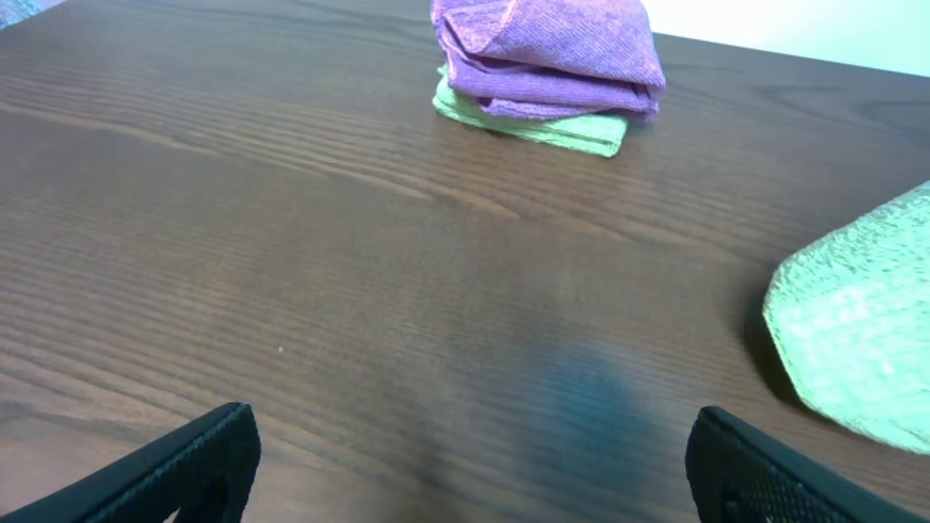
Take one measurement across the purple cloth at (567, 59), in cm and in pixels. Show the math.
Physical span ≈ 14.2 cm
Edge pixels: (448, 59), (657, 59)
Span in the image = 657 − 448 = 209 px
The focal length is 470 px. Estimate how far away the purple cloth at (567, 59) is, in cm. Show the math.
Depth = focal length × physical span ÷ span in the image = 470 × 14.2 ÷ 209 = 31.9 cm
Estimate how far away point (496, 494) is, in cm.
20.1
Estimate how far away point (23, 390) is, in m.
0.218
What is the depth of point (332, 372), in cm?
23.4
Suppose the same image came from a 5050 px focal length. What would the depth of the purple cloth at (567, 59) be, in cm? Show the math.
Depth = focal length × physical span ÷ span in the image = 5050 × 14.2 ÷ 209 = 343.1 cm
